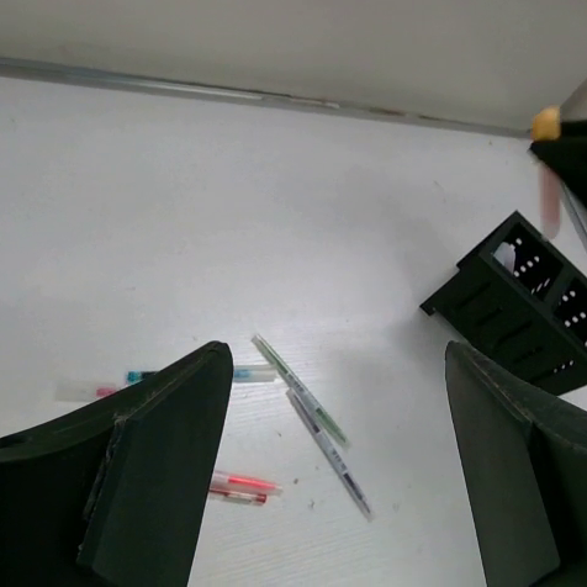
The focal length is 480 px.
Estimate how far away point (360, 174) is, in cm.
67.9
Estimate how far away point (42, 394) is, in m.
0.412
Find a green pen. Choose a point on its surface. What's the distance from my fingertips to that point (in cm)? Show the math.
Where the fingertips would meet: at (337, 350), depth ≈ 14.9 cm
Green pen: at (307, 398), depth ≈ 50.0 cm
Forward = object depth - fingertip depth = 50.0 - 14.9 = 35.1 cm
Right of the fingertips ≈ -4.4 cm
Down from the fingertips ≈ 8.8 cm
Straight-line distance = sqrt(forward^2 + right^2 + down^2) = sqrt(35.1^2 + (-4.4)^2 + 8.8^2) = 36.5 cm
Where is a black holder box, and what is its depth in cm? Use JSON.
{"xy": [538, 318], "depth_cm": 50.9}
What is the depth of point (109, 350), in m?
0.449
